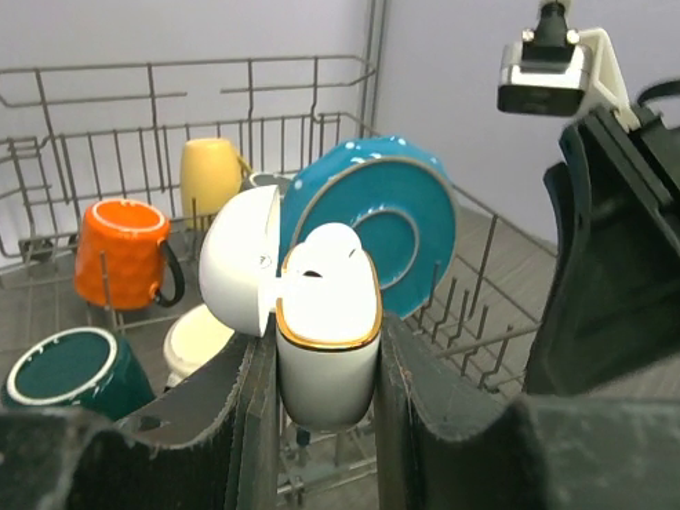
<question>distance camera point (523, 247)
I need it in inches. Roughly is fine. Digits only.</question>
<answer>32</answer>
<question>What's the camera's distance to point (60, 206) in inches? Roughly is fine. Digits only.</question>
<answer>26</answer>
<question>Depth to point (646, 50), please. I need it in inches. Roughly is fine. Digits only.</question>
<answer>28</answer>
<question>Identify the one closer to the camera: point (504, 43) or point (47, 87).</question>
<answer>point (47, 87)</answer>
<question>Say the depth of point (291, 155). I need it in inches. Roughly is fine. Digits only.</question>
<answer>37</answer>
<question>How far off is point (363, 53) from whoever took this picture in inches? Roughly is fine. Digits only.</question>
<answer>39</answer>
